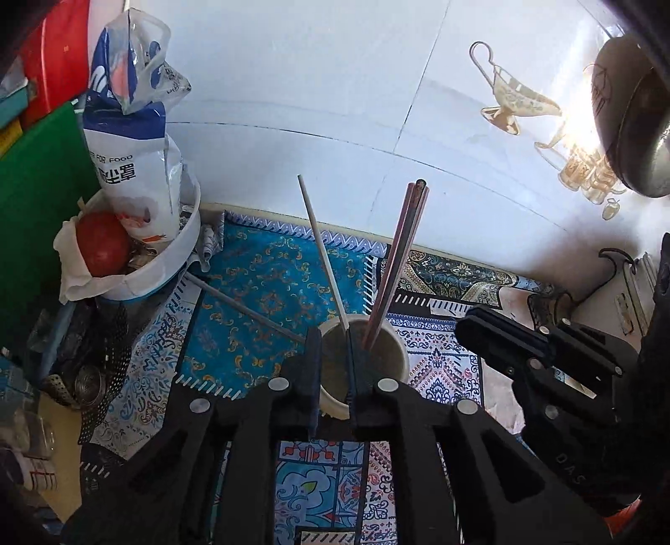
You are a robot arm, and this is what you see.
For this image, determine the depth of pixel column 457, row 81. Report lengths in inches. 6.9
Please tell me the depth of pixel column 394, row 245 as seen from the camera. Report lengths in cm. 20.6
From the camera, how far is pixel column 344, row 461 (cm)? 22.4
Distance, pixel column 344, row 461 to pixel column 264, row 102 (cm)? 39.2
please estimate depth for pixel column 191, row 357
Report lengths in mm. 255
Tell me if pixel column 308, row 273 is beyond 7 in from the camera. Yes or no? yes
